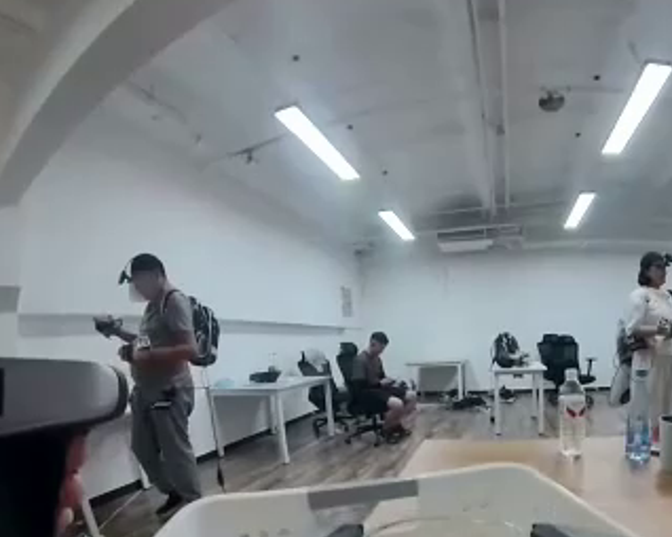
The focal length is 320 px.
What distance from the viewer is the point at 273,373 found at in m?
3.577

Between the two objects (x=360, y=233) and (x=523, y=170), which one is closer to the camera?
(x=523, y=170)

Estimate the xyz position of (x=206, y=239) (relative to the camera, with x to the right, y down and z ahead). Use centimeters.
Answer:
(-144.8, -35.1, 382.8)

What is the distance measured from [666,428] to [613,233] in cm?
563.2

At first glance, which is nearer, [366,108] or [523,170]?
[366,108]

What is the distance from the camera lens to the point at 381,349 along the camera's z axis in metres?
3.476

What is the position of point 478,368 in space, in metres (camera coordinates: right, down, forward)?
(2.536, 1.751, 5.204)

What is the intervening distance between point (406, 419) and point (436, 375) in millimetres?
2107

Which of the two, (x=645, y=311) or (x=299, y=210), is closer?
(x=645, y=311)

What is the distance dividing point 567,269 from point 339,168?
426.8cm

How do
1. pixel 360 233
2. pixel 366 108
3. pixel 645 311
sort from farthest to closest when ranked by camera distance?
pixel 360 233 > pixel 366 108 > pixel 645 311

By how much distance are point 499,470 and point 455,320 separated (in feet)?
19.130

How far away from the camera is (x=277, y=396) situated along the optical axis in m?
3.040

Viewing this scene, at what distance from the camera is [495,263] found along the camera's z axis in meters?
5.457

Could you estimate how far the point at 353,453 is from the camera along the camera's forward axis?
295.1 centimetres

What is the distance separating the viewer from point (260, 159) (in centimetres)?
409.4

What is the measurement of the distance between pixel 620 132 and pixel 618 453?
2.791 meters

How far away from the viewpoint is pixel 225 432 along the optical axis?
350.1 centimetres

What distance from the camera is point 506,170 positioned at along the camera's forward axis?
3995 millimetres

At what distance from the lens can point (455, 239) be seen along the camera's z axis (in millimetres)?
5503

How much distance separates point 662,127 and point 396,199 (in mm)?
3801

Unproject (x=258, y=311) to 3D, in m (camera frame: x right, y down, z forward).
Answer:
(-1.004, 0.528, 4.324)

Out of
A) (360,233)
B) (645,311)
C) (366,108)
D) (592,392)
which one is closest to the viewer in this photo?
(645,311)
